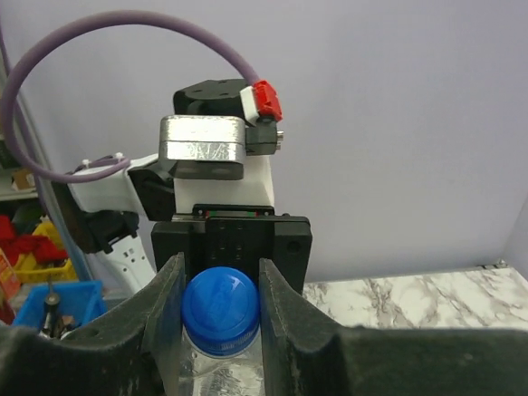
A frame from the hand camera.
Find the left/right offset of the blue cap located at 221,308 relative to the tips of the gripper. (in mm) left by 1
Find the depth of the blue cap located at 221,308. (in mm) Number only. 120
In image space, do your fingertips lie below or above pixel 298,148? below
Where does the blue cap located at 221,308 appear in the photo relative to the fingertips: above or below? below
